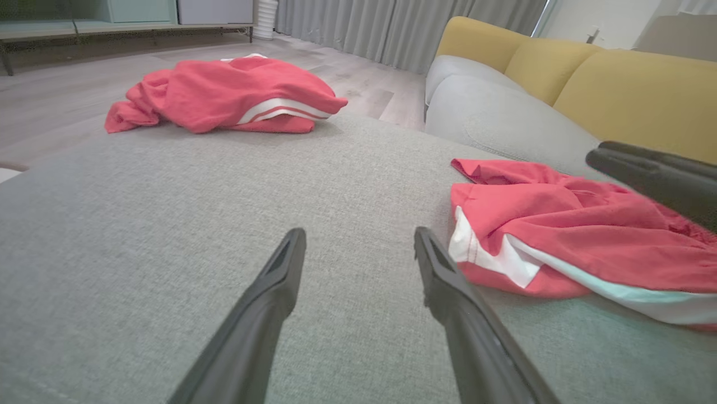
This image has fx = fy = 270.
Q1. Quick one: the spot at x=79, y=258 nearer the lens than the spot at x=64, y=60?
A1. yes

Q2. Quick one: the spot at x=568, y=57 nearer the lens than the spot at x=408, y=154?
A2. no

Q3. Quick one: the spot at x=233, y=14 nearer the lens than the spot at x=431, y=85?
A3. no

